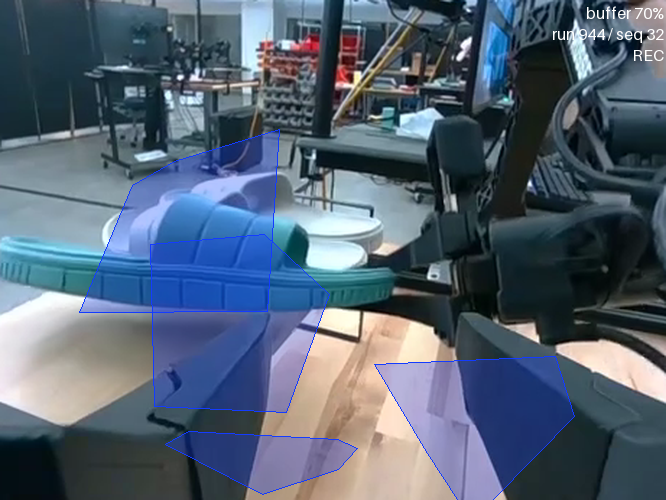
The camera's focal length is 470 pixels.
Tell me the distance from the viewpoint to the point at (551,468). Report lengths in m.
0.07 meters
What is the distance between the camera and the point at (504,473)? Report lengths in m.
0.09 meters
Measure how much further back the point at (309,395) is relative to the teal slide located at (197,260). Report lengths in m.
0.23 meters
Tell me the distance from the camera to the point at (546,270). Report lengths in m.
0.23 meters
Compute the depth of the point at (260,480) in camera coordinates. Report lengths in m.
0.40 meters
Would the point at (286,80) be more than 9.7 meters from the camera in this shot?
No
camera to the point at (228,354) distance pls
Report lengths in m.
0.08 meters
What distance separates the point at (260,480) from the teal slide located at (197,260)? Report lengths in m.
0.23 meters
